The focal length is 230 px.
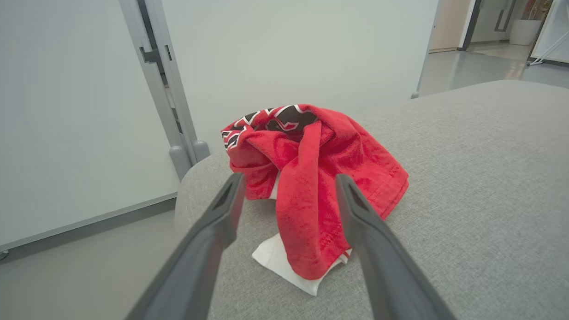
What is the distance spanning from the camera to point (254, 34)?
621 millimetres

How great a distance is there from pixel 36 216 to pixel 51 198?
7.1 cm

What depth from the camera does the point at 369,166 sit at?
0.229 m

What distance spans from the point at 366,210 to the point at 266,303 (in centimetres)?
15.1

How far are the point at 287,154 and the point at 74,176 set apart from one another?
2.234ft

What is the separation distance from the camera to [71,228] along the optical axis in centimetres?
63.2

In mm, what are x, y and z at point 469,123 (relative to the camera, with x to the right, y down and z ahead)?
(344, -68, 417)

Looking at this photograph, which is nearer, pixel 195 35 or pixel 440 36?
pixel 195 35

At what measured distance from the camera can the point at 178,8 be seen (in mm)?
520

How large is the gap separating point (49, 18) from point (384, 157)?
2.232 feet

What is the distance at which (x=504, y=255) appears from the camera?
0.653 ft

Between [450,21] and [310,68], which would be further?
[450,21]

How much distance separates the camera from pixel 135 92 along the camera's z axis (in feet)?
1.843

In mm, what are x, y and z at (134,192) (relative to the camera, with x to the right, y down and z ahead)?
(-456, 99, 673)

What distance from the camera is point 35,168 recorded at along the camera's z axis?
0.531 m

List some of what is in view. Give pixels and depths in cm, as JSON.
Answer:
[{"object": "seat", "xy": [494, 180], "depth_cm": 28.3}]

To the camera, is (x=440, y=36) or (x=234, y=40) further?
(x=440, y=36)

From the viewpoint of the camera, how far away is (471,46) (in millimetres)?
3482
